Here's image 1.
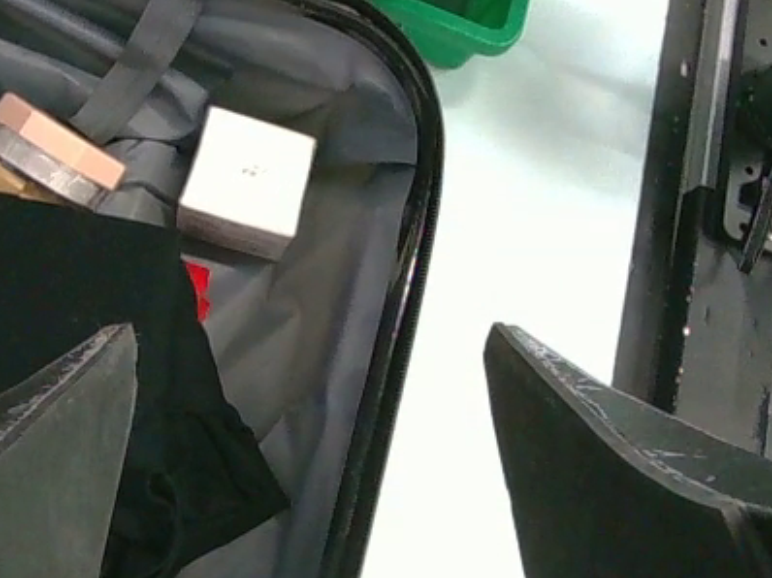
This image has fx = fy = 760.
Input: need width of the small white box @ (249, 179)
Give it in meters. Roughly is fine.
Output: 0.06m.
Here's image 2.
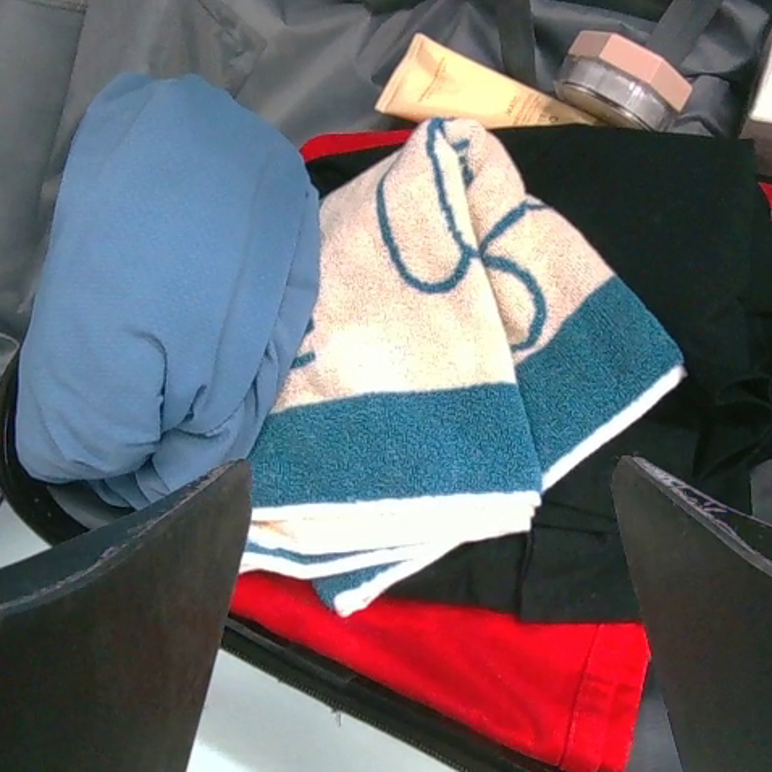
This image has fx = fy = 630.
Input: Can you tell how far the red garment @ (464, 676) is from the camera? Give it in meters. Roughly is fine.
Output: 0.26m.
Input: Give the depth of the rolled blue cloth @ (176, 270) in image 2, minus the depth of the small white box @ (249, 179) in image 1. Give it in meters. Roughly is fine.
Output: -0.14m.
